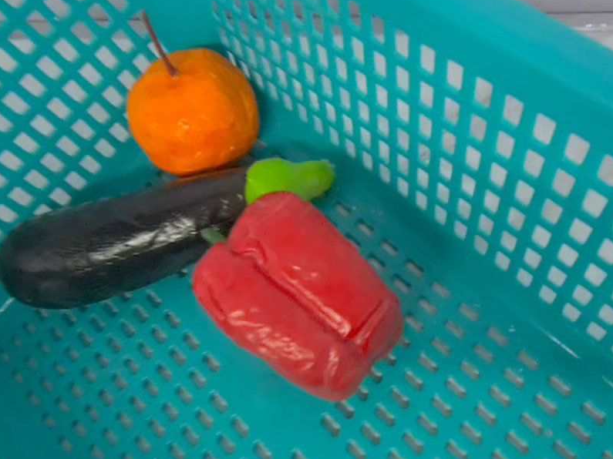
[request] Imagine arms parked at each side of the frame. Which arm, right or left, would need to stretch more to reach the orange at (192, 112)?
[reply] right
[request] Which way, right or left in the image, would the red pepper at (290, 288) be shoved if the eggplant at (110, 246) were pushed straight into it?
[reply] right
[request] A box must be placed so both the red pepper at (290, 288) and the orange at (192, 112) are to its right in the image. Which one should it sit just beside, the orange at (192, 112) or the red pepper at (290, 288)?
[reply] the orange
